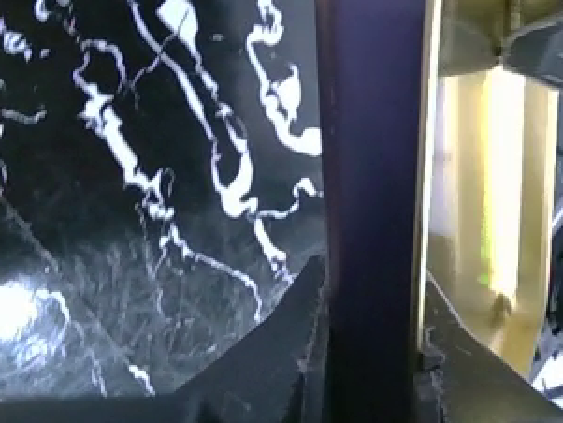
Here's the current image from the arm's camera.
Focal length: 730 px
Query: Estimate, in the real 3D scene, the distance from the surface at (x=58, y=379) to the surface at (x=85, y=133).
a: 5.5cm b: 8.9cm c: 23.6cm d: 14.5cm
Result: b
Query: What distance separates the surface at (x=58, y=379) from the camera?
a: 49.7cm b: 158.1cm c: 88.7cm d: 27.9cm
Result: d
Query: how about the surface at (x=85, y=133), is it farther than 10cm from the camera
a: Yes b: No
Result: a
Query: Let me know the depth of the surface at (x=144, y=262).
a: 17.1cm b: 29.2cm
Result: b
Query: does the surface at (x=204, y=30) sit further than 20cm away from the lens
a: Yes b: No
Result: a
